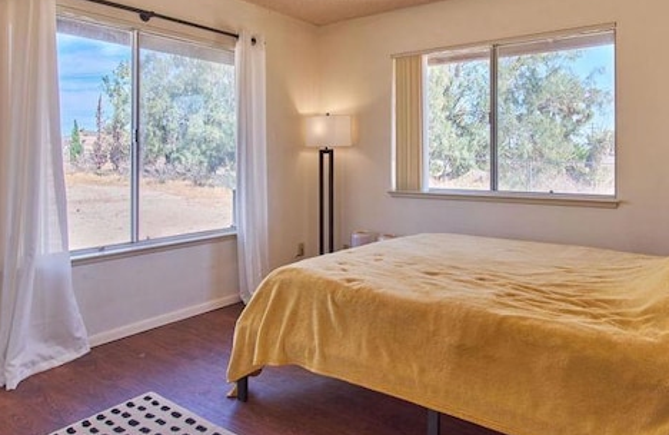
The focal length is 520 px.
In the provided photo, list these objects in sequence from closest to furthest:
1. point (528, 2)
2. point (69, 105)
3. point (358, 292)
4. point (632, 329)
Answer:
point (632, 329)
point (358, 292)
point (69, 105)
point (528, 2)

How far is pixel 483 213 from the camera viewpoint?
4081mm

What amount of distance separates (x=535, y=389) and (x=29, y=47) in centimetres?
296

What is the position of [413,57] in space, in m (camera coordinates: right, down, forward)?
(0.65, -1.31, 4.36)

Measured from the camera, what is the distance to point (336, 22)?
4.81 m

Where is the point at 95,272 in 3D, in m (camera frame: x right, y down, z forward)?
(-1.54, 0.36, 3.34)

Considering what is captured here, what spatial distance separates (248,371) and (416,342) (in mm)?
916

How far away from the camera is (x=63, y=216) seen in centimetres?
302

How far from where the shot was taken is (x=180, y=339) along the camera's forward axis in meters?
3.45

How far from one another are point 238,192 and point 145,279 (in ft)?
3.22

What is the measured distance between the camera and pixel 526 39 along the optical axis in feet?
12.5

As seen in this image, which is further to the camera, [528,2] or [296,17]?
[296,17]

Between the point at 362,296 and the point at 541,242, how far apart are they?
6.69ft

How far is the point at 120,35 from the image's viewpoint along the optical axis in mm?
3443

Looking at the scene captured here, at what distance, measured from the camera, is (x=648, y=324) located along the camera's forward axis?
171 centimetres

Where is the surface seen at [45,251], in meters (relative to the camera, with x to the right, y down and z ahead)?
(-1.65, 0.19, 2.96)

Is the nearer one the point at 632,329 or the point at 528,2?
the point at 632,329

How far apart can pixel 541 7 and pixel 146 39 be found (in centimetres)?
274

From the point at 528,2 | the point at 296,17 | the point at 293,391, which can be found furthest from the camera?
the point at 296,17

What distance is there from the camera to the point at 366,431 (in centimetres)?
229

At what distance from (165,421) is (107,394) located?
494 millimetres

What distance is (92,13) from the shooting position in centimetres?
323

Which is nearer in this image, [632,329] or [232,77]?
[632,329]
